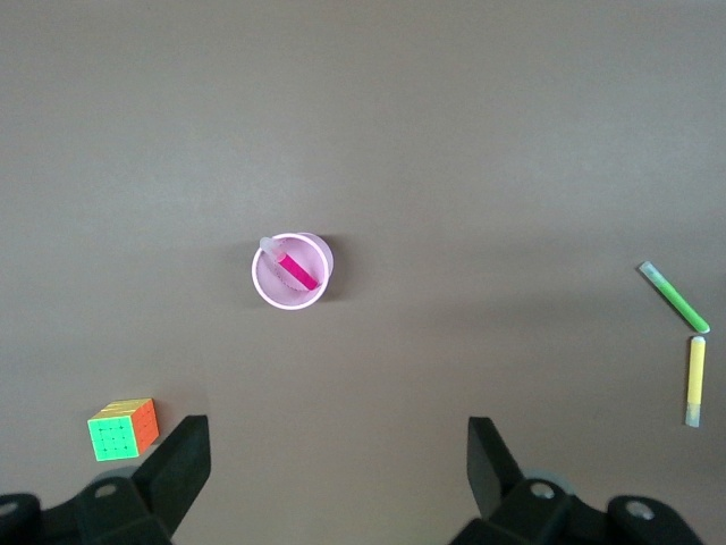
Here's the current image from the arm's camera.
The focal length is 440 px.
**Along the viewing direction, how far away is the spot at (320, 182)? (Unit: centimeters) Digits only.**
59

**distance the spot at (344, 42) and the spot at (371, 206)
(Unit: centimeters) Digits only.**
21

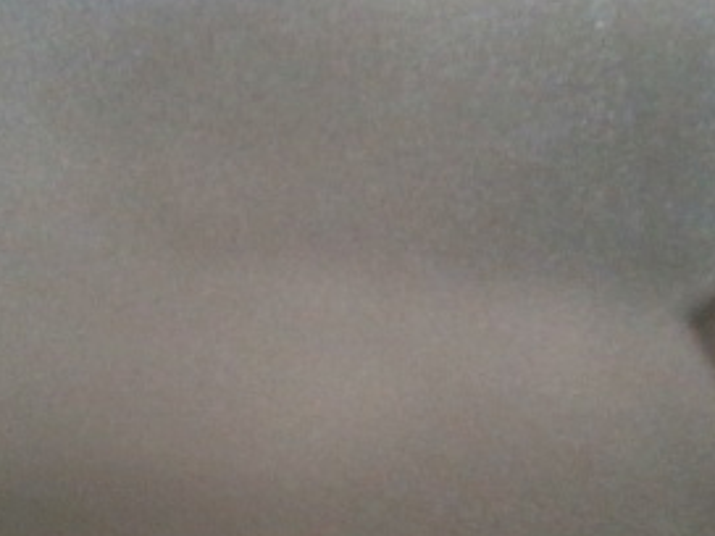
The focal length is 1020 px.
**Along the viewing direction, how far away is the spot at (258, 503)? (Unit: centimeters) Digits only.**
14

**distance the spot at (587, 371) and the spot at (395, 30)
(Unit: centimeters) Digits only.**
5

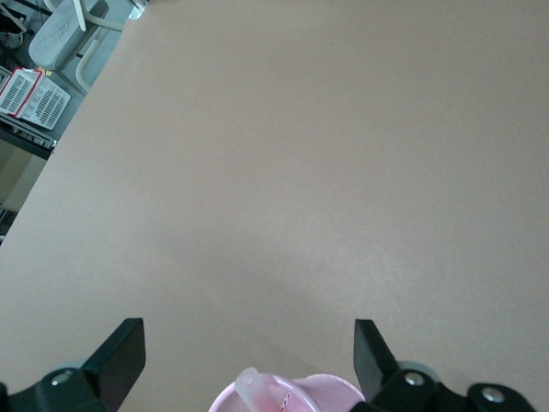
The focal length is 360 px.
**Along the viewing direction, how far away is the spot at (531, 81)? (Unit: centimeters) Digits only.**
29

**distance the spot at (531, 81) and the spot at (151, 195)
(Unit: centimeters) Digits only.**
42

